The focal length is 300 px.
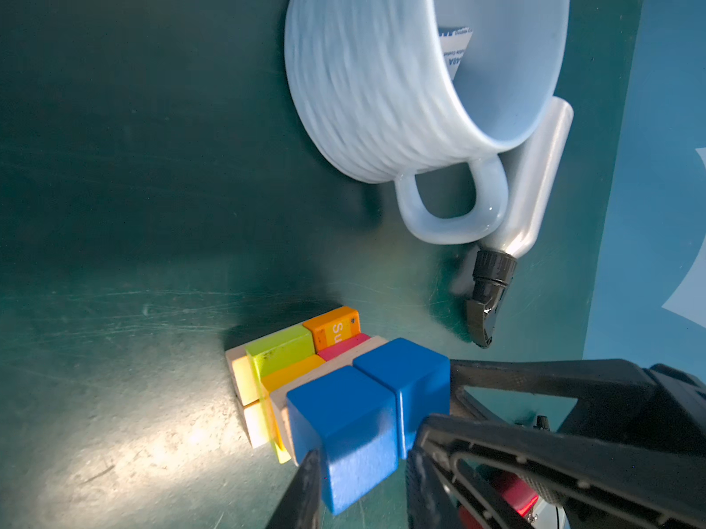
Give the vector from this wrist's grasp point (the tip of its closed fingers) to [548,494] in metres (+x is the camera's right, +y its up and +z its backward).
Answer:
(0.079, -0.030, -0.023)

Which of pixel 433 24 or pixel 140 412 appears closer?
pixel 433 24

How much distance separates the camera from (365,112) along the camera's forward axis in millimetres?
123

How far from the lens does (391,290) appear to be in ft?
0.702

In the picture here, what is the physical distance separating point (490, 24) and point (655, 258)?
0.476 meters

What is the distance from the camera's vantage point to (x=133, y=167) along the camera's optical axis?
0.126 m

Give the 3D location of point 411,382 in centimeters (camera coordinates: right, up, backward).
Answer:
(2.3, -4.4, -11.3)

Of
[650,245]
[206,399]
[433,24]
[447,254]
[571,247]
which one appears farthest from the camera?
[650,245]

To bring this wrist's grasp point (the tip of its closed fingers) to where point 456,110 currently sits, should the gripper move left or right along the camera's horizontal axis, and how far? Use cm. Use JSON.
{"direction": "right", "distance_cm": 3.2}

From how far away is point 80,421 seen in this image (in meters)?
0.123

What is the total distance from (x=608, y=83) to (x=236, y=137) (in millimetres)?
456

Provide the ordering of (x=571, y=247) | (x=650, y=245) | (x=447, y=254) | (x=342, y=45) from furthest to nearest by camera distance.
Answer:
(x=650, y=245), (x=571, y=247), (x=447, y=254), (x=342, y=45)

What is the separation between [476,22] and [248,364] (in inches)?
7.31

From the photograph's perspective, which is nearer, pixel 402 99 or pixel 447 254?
pixel 402 99

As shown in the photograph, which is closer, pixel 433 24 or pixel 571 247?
pixel 433 24

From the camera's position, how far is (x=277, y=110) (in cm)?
15.5

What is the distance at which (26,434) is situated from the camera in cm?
11.4

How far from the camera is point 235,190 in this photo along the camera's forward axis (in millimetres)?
148

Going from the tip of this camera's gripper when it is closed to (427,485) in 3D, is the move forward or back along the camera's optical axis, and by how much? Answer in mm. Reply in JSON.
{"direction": "back", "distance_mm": 18}

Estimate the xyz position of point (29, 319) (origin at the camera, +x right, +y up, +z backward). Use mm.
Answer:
(-119, -19, -112)

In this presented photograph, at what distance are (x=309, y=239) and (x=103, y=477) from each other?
0.459ft

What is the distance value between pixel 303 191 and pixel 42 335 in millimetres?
121

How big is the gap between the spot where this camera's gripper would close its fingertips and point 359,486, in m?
0.022

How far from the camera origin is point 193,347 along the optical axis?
145mm

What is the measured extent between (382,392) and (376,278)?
10.0 cm

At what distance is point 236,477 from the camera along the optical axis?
0.537 feet

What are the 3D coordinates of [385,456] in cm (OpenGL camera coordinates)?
(1.3, -7.0, -10.9)
